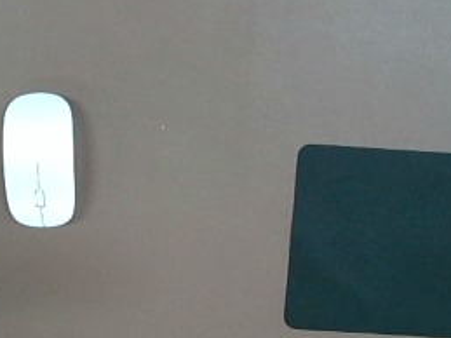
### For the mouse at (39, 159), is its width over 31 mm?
Yes

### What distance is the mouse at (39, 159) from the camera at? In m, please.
0.559 m

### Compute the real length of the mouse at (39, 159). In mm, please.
113 mm

